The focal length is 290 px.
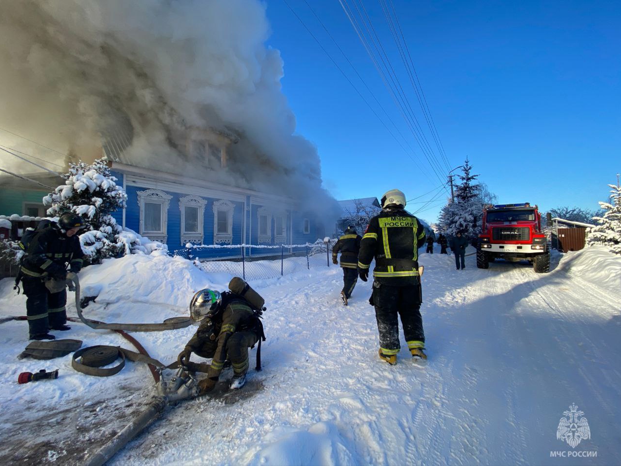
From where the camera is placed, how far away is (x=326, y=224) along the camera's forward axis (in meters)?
20.9

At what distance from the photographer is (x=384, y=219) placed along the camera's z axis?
10.9 feet

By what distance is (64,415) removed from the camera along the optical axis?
2.35 m

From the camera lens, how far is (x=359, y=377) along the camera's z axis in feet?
9.00

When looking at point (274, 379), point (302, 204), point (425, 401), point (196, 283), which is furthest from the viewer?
point (302, 204)

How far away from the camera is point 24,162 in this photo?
11.5 metres

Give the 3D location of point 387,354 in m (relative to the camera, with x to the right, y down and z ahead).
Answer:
(0.80, 1.26, 3.05)

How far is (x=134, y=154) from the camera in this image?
12.0 meters

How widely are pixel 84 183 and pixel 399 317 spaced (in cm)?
736

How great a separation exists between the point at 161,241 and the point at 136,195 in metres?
1.87

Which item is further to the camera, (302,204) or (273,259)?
(302,204)

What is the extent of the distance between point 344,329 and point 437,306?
2.31 meters

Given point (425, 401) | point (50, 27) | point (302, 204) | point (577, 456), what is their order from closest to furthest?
point (577, 456)
point (425, 401)
point (50, 27)
point (302, 204)

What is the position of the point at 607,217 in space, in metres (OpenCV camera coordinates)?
(13.09, -0.68, 12.95)

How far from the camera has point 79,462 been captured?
1.81 metres

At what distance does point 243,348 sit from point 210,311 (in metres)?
0.47

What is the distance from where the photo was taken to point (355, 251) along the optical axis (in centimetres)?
613

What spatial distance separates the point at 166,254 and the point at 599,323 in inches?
329

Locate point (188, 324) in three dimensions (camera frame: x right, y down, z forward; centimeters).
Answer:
(-182, 137, 437)

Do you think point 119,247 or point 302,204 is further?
point 302,204

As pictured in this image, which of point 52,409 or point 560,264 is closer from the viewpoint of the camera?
point 52,409

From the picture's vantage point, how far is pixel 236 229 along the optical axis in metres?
14.1

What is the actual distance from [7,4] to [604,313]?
2021 centimetres
